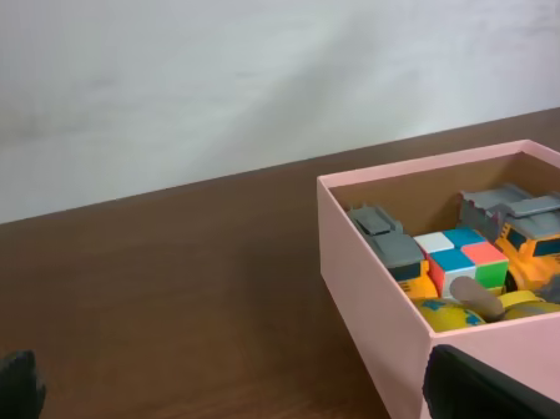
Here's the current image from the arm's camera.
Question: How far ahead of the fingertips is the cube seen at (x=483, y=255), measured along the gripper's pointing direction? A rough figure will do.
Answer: approx. 8 inches

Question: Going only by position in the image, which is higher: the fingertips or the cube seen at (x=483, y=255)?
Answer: the cube seen at (x=483, y=255)

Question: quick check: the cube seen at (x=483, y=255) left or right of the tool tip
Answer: right

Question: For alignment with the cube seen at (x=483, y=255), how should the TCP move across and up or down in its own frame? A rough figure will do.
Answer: right: 7 inches, then down: 3 inches

